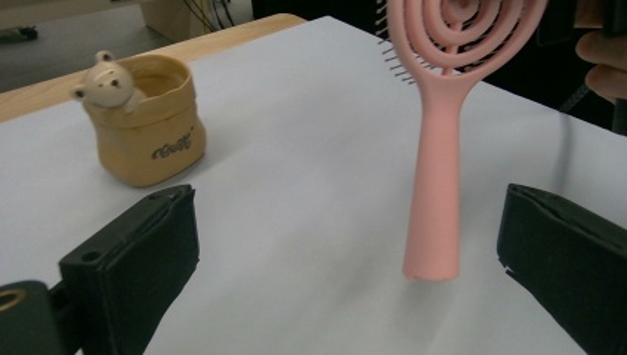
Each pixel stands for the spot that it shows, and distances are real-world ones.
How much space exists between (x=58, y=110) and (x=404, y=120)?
365 mm

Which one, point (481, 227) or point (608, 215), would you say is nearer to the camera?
point (481, 227)

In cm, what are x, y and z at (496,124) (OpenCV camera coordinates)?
(21.9, -6.1, 37.9)

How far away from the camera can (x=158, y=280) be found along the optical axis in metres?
0.070

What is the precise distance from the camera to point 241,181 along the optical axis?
10.90 inches

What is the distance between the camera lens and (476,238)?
258mm

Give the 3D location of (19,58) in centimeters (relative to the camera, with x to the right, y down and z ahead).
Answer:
(-133.2, -53.9, 145.0)

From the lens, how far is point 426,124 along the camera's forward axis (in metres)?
0.161

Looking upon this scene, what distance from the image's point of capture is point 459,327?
0.206 m

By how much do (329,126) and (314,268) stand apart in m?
0.169

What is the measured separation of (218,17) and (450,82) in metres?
1.740

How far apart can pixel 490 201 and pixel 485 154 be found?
70 mm

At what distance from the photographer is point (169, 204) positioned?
0.075 metres

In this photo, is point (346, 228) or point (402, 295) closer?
point (402, 295)

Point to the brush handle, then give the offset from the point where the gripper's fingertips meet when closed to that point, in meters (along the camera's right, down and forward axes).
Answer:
(435, 184), offset (0.050, -0.003, 0.046)

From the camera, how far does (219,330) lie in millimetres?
191

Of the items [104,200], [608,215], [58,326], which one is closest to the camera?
[58,326]

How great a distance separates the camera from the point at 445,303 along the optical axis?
0.217 m
